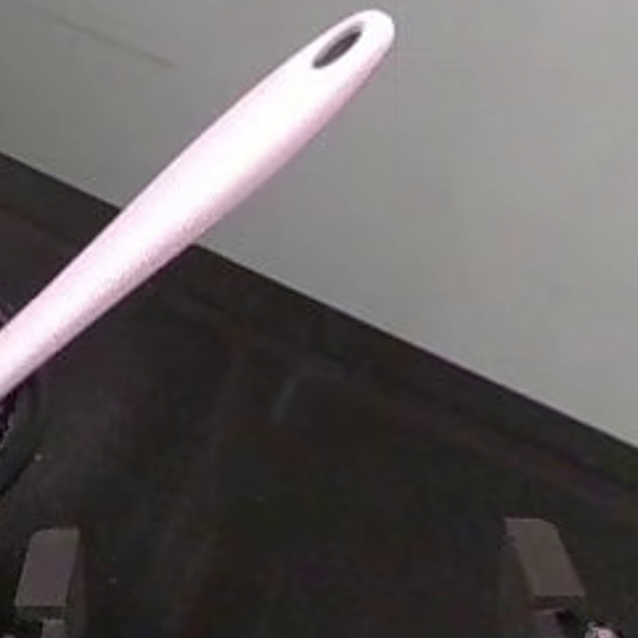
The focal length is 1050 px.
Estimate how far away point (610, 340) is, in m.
0.74
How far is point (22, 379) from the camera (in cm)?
18.9
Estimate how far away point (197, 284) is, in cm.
42.2
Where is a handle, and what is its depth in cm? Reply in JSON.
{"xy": [303, 93], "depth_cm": 18.2}
